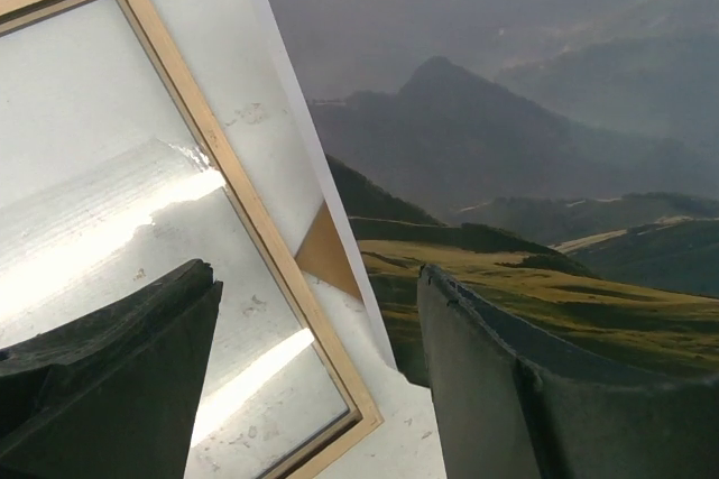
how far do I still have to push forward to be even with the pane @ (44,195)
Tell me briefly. The remaining forward travel before the fingers are even with the pane @ (44,195) is 6 in.
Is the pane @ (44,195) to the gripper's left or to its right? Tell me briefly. Horizontally, the pane @ (44,195) is offset from the gripper to the left.
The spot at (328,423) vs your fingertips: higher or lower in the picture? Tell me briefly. In the picture, the spot at (328,423) appears lower than the fingertips.
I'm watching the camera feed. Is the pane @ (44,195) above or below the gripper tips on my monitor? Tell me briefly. In the image, the pane @ (44,195) is above the gripper tips.
